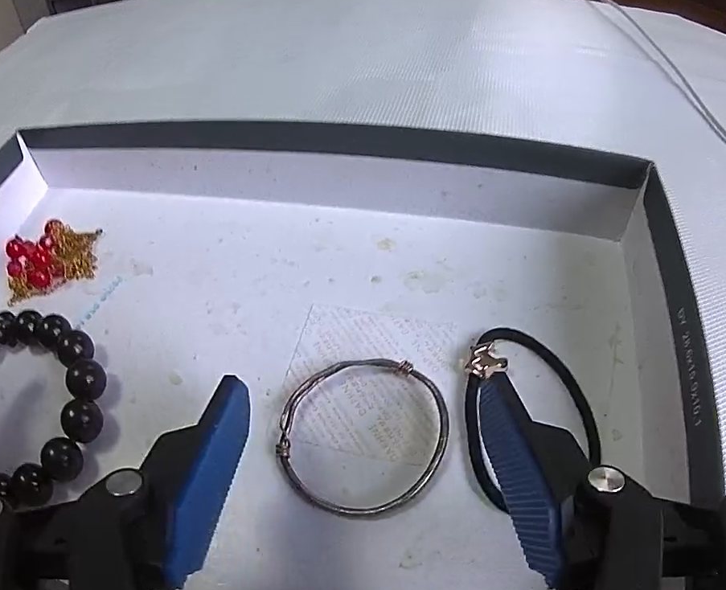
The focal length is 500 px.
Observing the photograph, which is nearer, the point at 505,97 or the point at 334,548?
the point at 334,548

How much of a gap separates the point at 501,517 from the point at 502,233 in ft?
0.349

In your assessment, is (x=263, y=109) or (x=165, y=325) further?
(x=263, y=109)

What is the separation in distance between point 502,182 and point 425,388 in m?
0.081

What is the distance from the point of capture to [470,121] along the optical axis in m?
0.237

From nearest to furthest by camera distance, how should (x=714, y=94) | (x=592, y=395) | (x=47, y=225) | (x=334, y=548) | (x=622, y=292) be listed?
(x=334, y=548) → (x=592, y=395) → (x=622, y=292) → (x=47, y=225) → (x=714, y=94)

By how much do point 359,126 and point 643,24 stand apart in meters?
0.321

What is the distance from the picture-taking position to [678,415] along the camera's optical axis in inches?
4.39

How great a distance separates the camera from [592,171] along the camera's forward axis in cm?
16.0

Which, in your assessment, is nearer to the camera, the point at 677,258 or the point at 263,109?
the point at 677,258

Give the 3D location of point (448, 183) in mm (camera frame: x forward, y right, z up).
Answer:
(179, 32, 41)

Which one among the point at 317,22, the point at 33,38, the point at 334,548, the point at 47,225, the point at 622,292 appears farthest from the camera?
the point at 33,38

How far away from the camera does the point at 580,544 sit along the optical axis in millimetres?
65

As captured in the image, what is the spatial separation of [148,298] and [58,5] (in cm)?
262.7

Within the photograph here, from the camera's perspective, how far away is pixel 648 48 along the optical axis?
290mm

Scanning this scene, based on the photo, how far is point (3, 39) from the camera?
63.94 inches

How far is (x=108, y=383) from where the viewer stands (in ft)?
0.508

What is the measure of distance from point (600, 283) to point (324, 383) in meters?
0.105

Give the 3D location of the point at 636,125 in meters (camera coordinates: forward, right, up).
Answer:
(0.230, 0.151, 0.091)

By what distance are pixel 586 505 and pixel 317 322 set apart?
0.112m

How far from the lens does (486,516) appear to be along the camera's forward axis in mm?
123

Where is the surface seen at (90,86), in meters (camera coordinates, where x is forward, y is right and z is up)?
(0.310, -0.208, 0.156)

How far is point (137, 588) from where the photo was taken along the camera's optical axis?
5.4 centimetres
